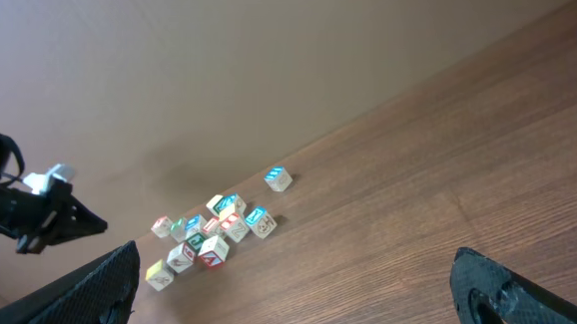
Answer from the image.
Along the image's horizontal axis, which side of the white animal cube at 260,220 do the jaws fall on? right
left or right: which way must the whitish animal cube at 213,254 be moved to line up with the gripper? right
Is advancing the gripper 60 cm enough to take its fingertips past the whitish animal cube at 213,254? yes
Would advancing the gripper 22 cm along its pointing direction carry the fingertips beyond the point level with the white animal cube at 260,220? no
